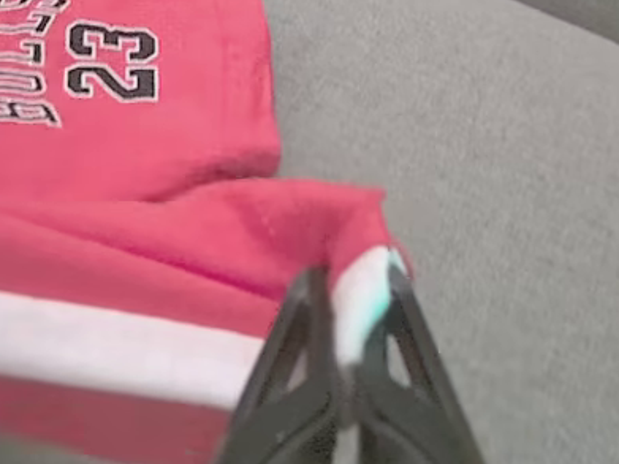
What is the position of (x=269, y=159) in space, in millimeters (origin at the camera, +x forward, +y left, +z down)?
(257, 13, -24)

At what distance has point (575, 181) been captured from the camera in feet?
0.979

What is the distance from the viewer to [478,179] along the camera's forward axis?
0.951 ft

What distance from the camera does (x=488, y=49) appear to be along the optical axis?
338mm

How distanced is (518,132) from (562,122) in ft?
0.076

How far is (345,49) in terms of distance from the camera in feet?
1.047

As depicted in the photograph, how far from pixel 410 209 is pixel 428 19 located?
110 mm

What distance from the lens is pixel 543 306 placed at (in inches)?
10.41

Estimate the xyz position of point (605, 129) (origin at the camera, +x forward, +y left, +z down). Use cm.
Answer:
(32.0, -12.3, -4.3)

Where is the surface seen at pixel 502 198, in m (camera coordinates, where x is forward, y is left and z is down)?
(0.287, -0.072, -0.012)

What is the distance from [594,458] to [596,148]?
129 millimetres

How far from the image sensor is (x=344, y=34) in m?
0.324

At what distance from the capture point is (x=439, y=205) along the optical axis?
0.921 ft

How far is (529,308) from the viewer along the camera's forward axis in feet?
0.865

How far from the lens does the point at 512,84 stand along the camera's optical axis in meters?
0.326
